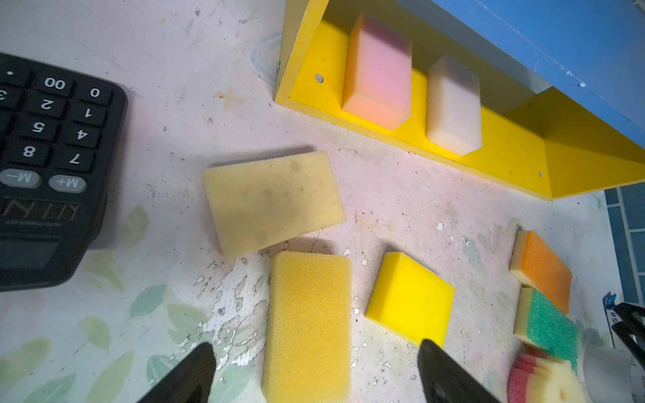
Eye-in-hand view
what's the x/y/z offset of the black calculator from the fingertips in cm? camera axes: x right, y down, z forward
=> -16.9, -12.2, 5.9
